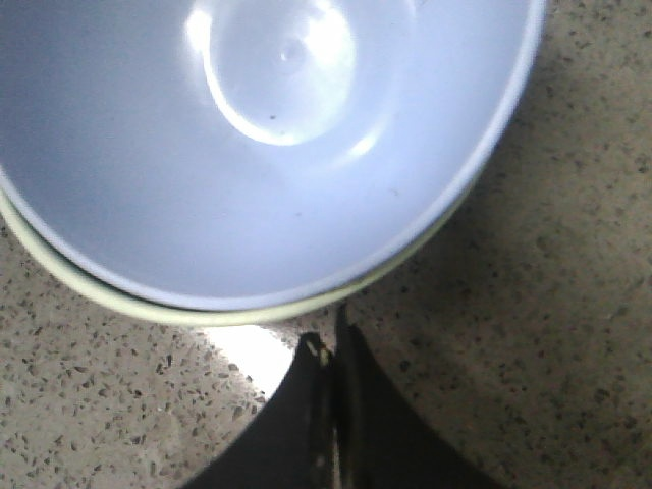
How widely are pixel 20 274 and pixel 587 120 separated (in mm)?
191

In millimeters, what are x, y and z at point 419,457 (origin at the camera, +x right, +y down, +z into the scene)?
(12, 30, 67)

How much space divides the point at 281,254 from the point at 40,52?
0.082 meters

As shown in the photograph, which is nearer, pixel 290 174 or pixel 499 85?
pixel 499 85

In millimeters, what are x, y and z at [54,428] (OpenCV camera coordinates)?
(-86, 61, 157)

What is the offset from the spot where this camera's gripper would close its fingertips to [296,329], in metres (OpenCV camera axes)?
(-0.011, -0.002, 0.036)

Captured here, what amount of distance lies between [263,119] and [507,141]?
0.253ft

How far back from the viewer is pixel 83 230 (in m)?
0.117

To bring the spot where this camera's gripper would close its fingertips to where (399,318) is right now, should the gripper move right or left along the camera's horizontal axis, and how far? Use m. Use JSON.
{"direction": "right", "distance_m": 0.021}

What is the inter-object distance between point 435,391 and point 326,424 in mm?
69

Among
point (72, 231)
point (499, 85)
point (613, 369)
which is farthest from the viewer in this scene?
point (613, 369)

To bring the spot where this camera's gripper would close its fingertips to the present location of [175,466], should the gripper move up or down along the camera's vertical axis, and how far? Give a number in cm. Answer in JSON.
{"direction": "down", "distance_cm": 3.7}

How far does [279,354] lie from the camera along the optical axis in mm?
152

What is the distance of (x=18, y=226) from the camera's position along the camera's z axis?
11.3 centimetres

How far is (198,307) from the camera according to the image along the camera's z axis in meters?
0.105

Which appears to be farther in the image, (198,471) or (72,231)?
(198,471)

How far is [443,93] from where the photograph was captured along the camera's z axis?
4.68 inches

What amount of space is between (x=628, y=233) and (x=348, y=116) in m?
0.089

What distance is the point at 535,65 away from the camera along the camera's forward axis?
0.534 ft

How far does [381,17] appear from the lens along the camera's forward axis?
0.144m

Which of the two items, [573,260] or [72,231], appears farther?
[573,260]

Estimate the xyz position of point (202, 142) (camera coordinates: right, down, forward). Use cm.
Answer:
(-3.8, -2.7, 14.9)

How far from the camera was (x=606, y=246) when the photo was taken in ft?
0.483

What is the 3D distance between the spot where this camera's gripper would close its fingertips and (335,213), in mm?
38

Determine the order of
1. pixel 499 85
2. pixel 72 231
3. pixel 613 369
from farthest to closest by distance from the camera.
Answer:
pixel 613 369
pixel 72 231
pixel 499 85

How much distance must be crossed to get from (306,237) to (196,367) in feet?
0.209

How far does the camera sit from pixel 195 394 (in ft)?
0.503
